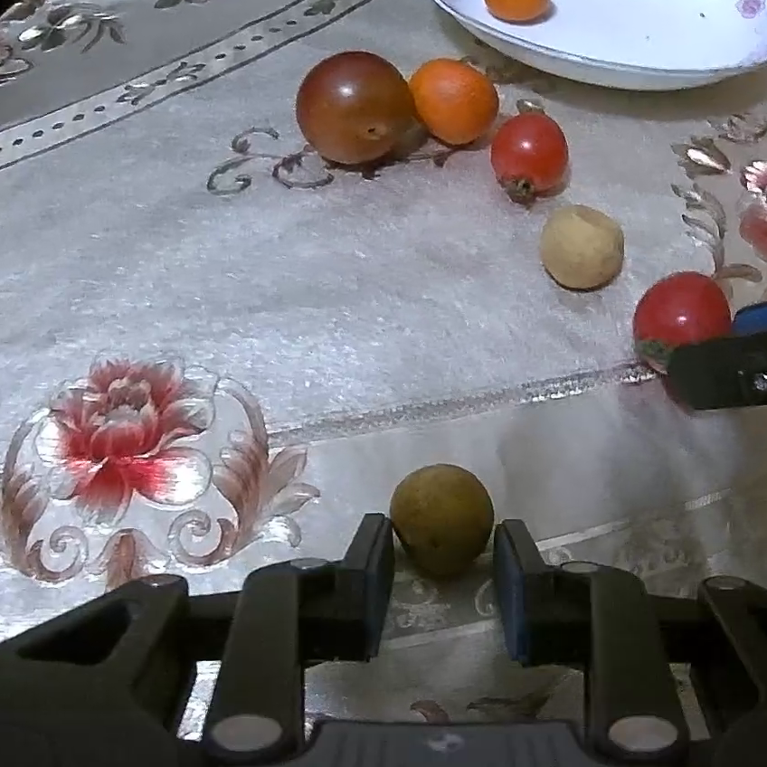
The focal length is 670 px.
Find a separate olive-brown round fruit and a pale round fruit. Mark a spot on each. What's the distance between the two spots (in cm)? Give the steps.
Separate olive-brown round fruit: at (440, 509), depth ≈ 14.5 cm
Pale round fruit: at (581, 244), depth ≈ 20.0 cm
Offset across the image ≈ 8.1 cm
Depth offset = 20.0 − 14.5 = 5.5 cm
Distance = √(offset across the image² + depth offset²) = √(8.1² + 5.5²) = 9.8 cm
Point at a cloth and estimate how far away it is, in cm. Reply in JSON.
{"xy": [113, 215], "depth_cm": 22.5}
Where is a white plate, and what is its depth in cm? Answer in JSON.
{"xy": [656, 7], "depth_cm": 30.0}
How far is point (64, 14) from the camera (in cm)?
30.6
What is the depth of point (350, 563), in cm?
11.8
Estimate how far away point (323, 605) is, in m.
0.10
